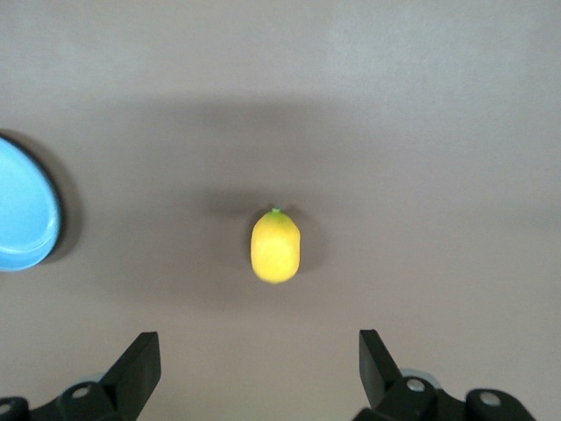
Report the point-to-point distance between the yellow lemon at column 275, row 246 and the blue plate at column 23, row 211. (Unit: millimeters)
368

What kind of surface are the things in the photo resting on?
a plain greyish-beige surface

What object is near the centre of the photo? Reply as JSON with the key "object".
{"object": "yellow lemon-like fruit"}

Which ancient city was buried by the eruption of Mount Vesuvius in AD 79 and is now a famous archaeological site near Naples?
The city was Pompeii.

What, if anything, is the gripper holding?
nothing

